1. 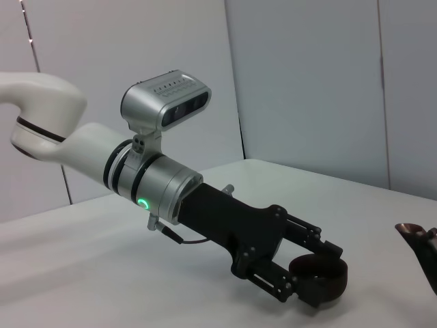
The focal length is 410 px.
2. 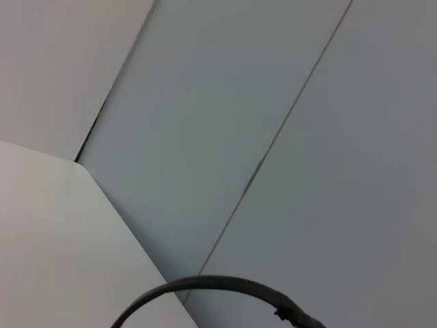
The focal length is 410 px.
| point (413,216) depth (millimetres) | 366 |
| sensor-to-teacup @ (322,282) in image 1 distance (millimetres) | 358 |
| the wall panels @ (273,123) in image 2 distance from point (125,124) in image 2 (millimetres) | 326 |
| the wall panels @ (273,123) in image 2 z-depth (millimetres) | 512 |
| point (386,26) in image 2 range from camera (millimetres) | 434 |
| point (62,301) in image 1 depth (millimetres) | 449 |
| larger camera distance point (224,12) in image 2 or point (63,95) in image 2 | point (63,95) in image 2 |
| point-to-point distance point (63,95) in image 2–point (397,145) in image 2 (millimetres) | 574 |
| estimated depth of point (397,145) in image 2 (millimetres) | 393 |
